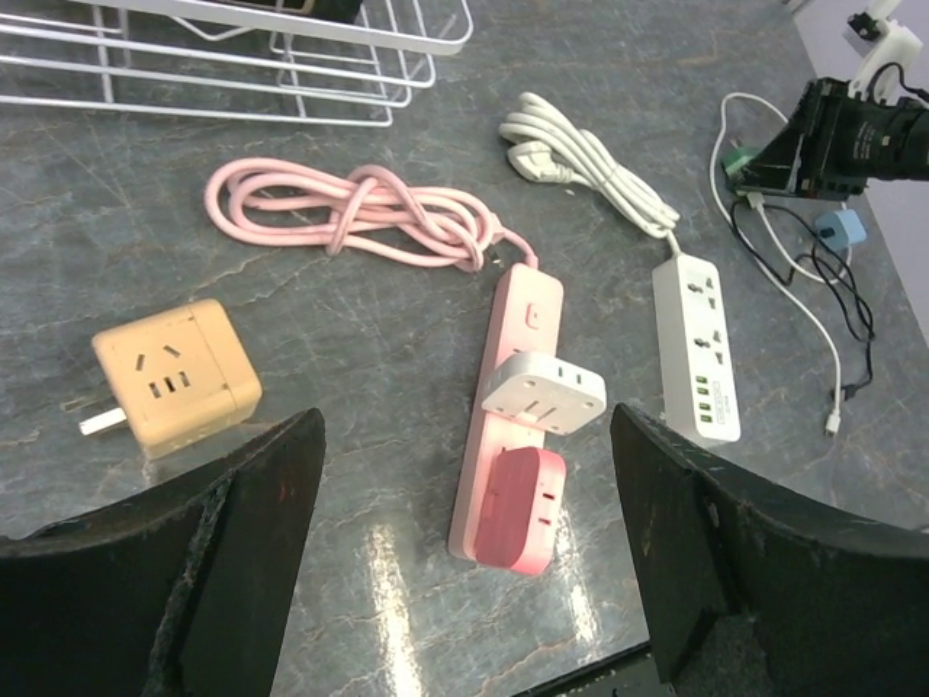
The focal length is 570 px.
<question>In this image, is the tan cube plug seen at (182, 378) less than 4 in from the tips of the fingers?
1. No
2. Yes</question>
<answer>1.</answer>
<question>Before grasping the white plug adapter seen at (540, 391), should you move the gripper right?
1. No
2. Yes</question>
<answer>2.</answer>
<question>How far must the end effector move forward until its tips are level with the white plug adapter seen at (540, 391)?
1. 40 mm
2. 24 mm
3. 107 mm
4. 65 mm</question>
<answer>3.</answer>
